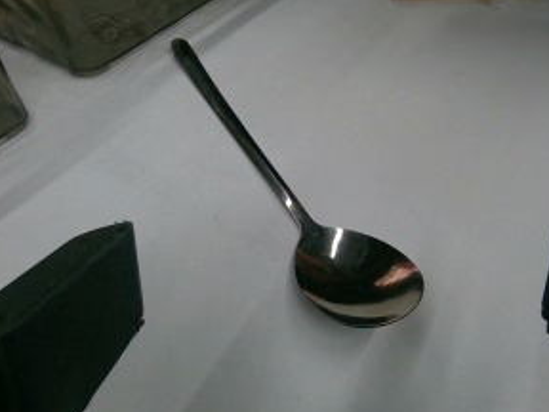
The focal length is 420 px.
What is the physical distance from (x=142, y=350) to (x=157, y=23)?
17.4cm

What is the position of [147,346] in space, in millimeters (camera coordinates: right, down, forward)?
(-39, 43, 130)

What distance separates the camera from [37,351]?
58 mm

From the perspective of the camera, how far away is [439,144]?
19.3cm

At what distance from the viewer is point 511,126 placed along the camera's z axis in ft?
0.670

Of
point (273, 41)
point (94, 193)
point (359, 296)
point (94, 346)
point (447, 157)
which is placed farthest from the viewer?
point (273, 41)

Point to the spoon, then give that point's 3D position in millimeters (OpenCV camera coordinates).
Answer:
(349, 267), at (25, 21, 136)

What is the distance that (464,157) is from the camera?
18.9 cm

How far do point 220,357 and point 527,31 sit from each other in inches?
11.22

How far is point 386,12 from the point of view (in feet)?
0.883

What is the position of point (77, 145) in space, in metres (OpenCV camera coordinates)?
(-0.083, -0.025, 0.180)

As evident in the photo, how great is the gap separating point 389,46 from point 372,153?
0.094m

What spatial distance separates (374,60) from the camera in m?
0.234

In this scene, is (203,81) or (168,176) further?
(203,81)

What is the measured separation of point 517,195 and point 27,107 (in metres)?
0.222

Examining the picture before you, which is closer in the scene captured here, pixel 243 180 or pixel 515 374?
pixel 515 374

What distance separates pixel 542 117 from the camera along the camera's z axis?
0.211 m

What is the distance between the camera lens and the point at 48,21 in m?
0.189
